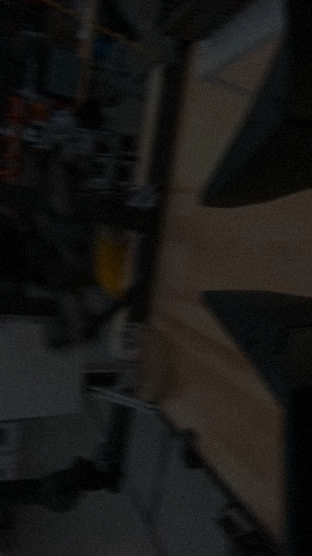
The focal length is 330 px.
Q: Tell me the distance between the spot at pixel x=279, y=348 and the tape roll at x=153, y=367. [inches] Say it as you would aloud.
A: twenty-four inches
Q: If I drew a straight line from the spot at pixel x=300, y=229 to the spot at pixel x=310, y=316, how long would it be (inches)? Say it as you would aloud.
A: fourteen inches
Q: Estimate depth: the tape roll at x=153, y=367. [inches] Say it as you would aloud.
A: twenty-five inches
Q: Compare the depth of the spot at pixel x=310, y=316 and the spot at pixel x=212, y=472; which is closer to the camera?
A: the spot at pixel x=310, y=316
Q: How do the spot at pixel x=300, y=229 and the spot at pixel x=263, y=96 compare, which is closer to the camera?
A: the spot at pixel x=263, y=96
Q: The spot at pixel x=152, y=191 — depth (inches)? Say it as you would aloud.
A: twenty-nine inches
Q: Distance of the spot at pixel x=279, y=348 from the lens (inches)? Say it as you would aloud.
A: two inches
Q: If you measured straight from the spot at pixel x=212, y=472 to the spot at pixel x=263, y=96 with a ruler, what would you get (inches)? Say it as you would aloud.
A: twenty-two inches
